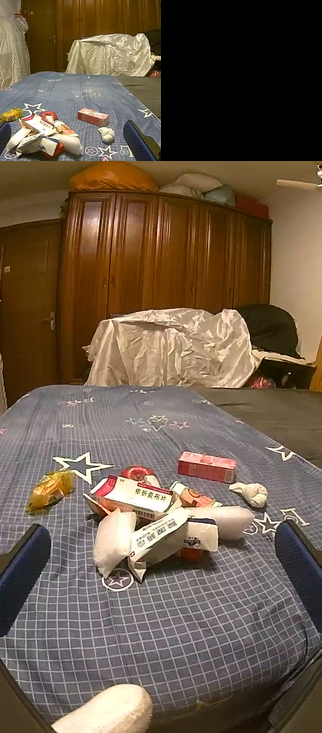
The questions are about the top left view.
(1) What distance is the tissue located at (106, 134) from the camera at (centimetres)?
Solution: 43.6 centimetres
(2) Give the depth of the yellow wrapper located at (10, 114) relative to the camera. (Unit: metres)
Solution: 0.529 metres
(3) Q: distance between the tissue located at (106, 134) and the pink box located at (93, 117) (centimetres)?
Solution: 10.9 centimetres
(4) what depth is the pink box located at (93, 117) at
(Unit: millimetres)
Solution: 533 millimetres
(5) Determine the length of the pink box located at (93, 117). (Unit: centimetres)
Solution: 13.6 centimetres
